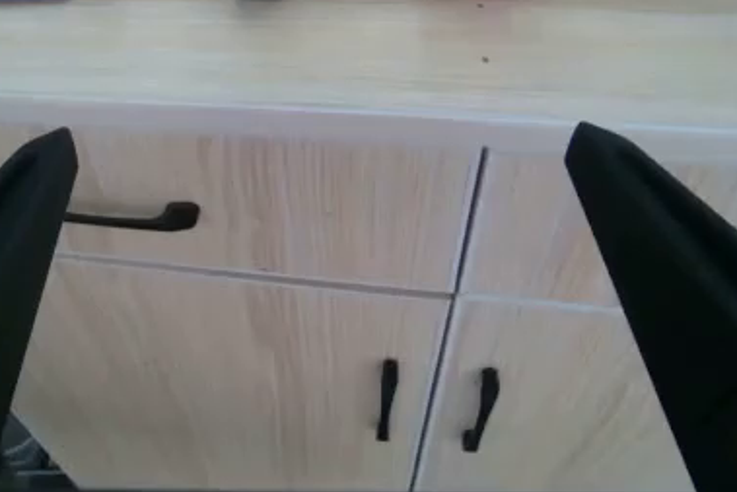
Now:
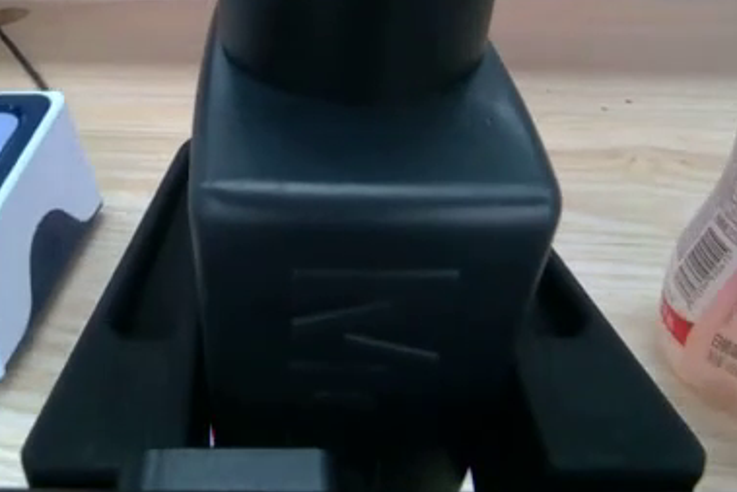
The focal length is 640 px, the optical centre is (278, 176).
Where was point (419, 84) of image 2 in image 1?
out of view
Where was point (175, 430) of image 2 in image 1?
on the gripper
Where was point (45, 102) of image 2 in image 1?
out of view
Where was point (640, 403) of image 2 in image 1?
on the gripper
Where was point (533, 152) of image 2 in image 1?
out of view
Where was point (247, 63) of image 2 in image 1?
moved
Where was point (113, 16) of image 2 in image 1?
out of view
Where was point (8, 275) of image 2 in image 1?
out of view
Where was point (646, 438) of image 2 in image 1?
on the gripper
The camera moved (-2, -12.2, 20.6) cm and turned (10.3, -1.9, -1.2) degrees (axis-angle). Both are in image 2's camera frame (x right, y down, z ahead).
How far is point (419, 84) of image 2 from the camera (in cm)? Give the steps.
Match in image 1: out of view, so can't triangulate
Depth by eye ≈ 6.8 cm
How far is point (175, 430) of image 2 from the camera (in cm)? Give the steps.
Match in image 1: it moves with the camera, so can't triangulate
Depth by eye ≈ 6.7 cm
